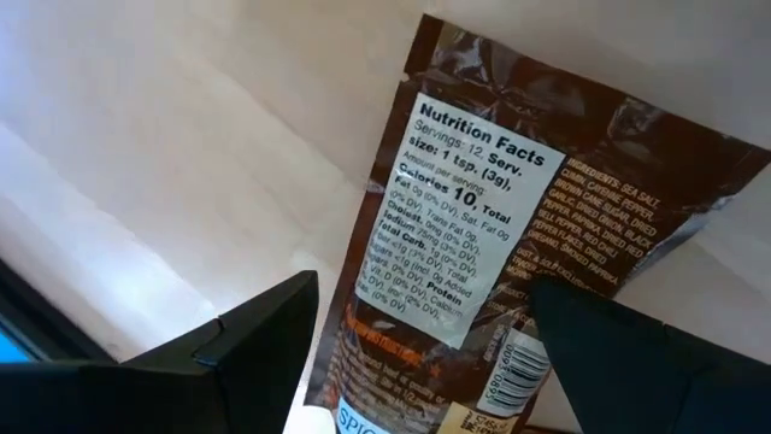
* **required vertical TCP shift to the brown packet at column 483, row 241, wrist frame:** Up by 0.017 m
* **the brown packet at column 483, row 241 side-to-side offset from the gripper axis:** Right by 0.014 m
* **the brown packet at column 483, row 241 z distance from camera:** 0.098 m
